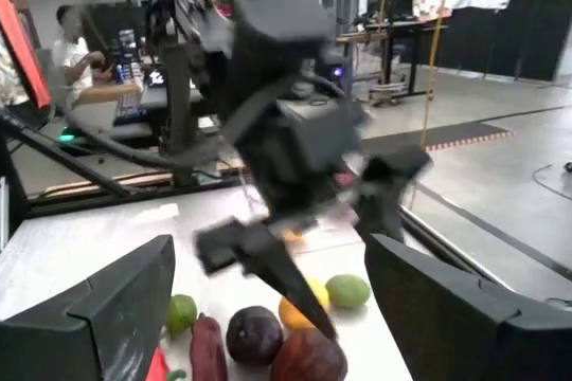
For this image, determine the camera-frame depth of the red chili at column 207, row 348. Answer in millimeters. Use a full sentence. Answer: The range from the camera to the red chili at column 207, row 348 is 373 millimeters.
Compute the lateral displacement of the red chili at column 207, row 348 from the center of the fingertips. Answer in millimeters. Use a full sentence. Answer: The lateral move that lines the hand up with the red chili at column 207, row 348 is 45 millimeters left.
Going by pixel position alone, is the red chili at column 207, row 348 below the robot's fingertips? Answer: Yes.
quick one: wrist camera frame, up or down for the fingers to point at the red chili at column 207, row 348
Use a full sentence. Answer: From the wrist cam's viewpoint, getting the tool on the red chili at column 207, row 348 means going down.
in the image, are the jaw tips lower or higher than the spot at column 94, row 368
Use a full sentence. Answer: The jaw tips are higher in the image.
